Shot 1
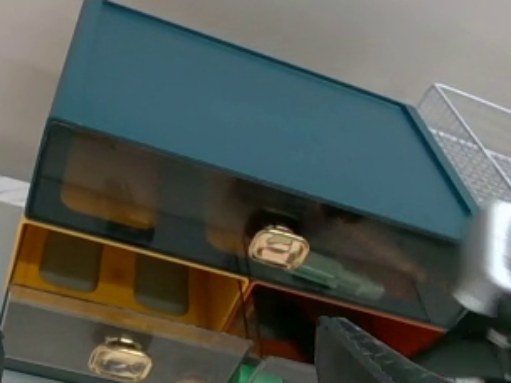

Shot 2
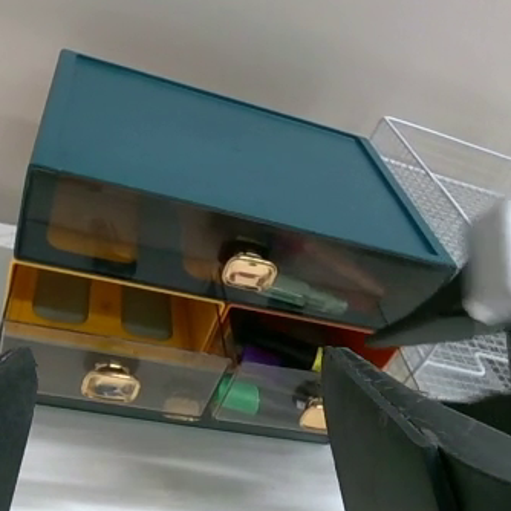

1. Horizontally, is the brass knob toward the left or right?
left
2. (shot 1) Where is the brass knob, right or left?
left
